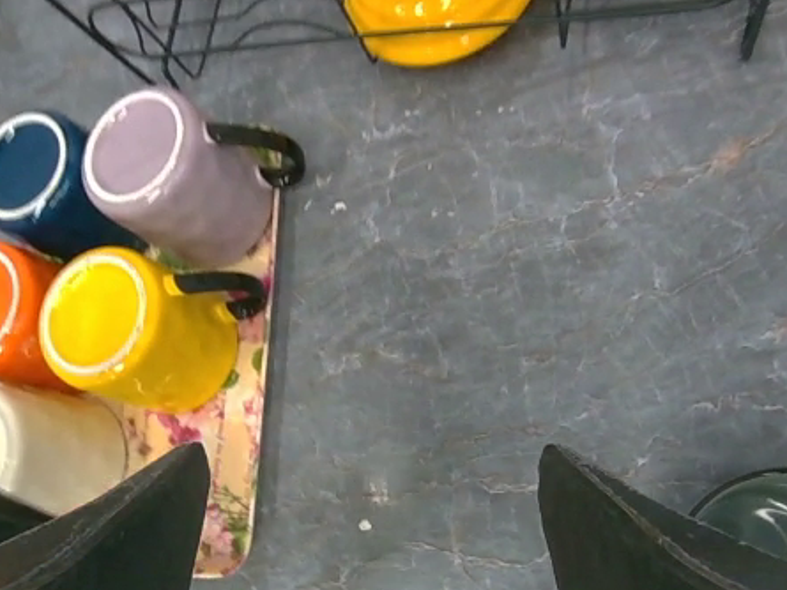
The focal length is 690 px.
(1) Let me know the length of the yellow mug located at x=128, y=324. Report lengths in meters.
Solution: About 0.115 m.
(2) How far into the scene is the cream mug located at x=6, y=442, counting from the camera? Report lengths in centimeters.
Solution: About 38.3 cm.
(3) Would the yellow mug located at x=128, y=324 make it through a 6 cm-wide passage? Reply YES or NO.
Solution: NO.
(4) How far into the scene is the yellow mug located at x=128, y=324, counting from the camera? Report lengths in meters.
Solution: About 0.373 m.
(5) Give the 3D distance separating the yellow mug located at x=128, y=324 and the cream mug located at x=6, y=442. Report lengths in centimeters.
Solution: About 9.8 cm.
